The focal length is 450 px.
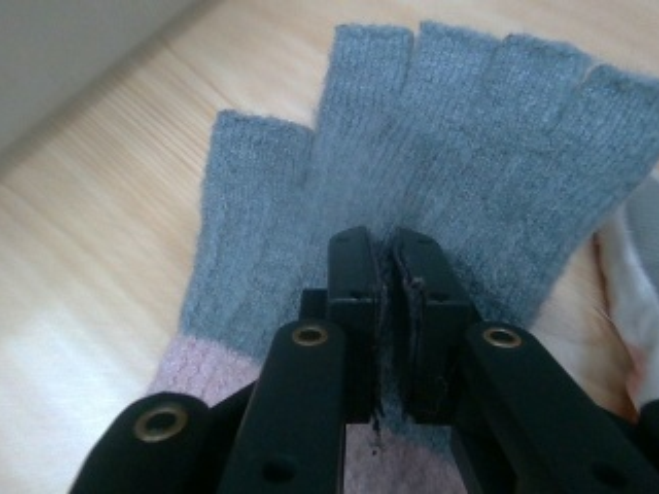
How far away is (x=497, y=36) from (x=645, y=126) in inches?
4.93

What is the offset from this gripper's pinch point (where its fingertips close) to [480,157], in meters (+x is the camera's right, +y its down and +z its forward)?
(0.029, -0.030, 0.004)

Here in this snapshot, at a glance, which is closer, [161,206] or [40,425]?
[40,425]

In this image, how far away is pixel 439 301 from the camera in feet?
0.246

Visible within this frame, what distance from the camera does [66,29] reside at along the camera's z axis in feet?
0.585

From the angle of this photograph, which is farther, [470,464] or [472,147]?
[472,147]

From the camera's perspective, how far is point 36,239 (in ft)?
0.596

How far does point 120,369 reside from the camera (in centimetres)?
15.9

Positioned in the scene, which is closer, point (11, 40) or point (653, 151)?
point (653, 151)

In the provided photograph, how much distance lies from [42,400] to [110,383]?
24 mm

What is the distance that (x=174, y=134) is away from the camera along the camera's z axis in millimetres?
197

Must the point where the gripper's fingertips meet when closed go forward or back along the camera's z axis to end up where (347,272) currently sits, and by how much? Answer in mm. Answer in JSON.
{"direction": "back", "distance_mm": 28}

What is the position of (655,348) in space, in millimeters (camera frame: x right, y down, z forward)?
(92, 29, 124)

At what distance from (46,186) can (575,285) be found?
21.5 cm

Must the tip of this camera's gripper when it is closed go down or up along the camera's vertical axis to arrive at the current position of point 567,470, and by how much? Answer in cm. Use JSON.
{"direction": "down", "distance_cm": 1.7}

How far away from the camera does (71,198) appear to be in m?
0.188

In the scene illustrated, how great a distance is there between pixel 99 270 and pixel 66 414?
0.053 m

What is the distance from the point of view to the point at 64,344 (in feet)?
0.537

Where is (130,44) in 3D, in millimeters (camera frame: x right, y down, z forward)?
(-91, -93, 205)

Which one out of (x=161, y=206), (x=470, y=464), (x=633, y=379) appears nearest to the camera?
(x=470, y=464)

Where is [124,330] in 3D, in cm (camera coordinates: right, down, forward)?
(-7.5, 3.1, 16.4)

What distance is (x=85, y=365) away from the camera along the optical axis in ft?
0.526

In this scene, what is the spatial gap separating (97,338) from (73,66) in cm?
11.6

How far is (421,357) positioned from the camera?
0.254 ft

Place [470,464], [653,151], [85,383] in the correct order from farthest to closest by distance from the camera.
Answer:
[85,383] → [653,151] → [470,464]

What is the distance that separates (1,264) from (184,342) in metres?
0.086

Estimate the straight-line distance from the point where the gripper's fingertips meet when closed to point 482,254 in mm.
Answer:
31
